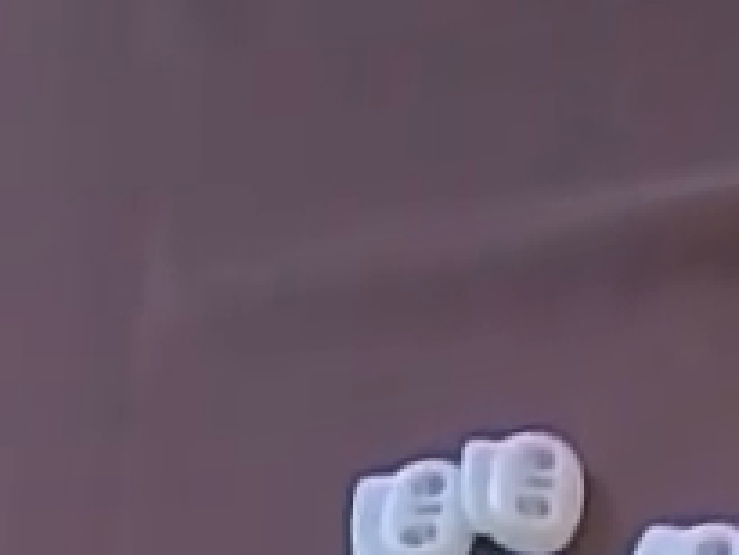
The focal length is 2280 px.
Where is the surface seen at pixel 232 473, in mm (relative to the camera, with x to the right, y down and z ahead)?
(-32, 46, 541)

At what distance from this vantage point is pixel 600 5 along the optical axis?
46.6 centimetres

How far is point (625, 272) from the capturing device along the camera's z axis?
16.11 inches

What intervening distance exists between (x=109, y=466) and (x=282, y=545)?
5.0 cm

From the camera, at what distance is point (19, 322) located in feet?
1.642

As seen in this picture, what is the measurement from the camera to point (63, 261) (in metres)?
0.485

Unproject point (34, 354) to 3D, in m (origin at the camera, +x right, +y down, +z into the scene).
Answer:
(-0.073, 0.017, 0.509)

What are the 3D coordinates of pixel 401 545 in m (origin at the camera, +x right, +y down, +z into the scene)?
(0.005, 0.042, 0.354)

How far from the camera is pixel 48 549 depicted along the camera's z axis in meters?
0.556

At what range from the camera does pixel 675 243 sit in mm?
402

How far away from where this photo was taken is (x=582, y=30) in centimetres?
46.7

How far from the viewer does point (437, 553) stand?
350 mm

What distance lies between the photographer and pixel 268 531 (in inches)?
21.89
